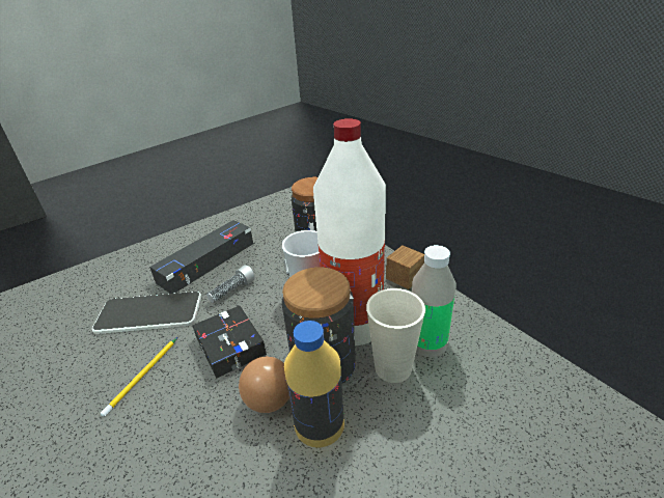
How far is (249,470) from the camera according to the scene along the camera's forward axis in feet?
1.57

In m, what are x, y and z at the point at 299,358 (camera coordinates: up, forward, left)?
(-0.111, 0.435, 0.033)

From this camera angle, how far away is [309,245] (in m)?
0.69

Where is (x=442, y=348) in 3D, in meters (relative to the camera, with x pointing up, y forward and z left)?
(-0.136, 0.593, -0.152)

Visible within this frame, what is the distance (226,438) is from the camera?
0.51 metres

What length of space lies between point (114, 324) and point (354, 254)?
411 millimetres

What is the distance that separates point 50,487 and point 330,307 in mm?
368

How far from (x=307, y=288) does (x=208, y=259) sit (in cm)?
32.9

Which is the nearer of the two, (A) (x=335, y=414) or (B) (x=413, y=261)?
(A) (x=335, y=414)

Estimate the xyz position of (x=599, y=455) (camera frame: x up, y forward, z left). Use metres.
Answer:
(-0.227, 0.472, -0.293)

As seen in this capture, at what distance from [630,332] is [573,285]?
33.2 centimetres

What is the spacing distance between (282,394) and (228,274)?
0.32 meters

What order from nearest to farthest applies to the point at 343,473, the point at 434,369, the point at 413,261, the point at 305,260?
the point at 343,473
the point at 434,369
the point at 305,260
the point at 413,261

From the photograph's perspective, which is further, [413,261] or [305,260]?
[413,261]

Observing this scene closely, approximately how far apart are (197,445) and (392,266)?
389 mm

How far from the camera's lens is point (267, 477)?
0.47 meters

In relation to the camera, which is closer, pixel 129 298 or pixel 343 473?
pixel 343 473

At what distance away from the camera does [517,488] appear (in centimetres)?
44.9

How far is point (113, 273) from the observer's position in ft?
2.62

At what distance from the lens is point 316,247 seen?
69.0cm

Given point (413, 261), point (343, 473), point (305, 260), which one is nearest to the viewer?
point (343, 473)

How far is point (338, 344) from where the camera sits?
1.701 feet

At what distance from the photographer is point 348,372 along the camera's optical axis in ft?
1.84
